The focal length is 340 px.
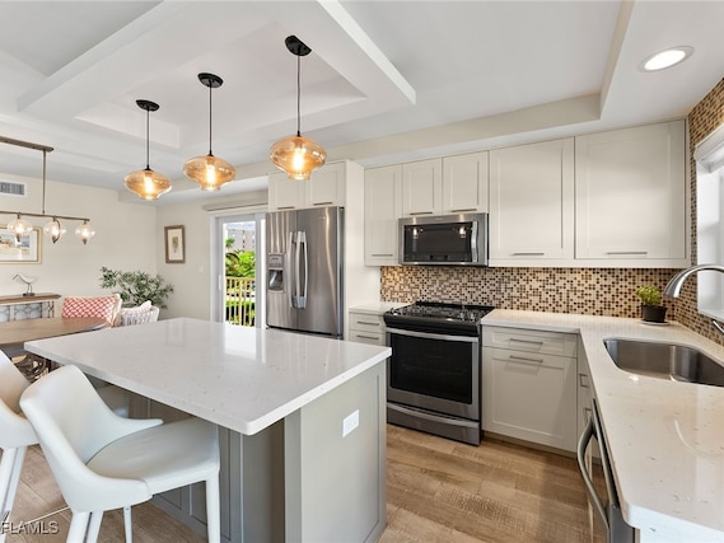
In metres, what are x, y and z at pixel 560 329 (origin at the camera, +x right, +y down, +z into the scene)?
(1.33, 0.39, 2.20)

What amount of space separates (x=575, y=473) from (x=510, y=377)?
67cm

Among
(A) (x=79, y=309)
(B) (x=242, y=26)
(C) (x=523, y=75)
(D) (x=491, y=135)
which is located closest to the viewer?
(B) (x=242, y=26)

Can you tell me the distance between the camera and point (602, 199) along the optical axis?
2.32m

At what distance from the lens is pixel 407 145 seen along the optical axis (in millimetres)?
2828

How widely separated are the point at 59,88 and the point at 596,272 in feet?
12.4

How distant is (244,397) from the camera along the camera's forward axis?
114 cm

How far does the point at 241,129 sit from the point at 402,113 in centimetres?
136

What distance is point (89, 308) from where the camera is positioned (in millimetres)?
4094

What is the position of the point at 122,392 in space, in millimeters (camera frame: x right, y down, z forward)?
(-1211, 617, 1789)

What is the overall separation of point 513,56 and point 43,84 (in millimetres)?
2736

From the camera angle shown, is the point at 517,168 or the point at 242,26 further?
the point at 517,168

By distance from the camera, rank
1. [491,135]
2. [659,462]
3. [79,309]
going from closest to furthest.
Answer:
[659,462], [491,135], [79,309]

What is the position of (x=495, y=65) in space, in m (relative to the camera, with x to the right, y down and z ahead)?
(0.77, -1.17, 1.89)

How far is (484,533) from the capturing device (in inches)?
65.4

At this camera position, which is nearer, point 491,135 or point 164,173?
point 491,135

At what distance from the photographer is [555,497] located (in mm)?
1877

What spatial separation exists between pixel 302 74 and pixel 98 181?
407 centimetres

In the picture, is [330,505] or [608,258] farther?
[608,258]

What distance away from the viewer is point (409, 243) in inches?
119

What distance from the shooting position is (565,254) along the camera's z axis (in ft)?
8.04

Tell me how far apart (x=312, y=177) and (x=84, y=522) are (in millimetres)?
2748

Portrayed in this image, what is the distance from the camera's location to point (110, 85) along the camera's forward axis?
199cm
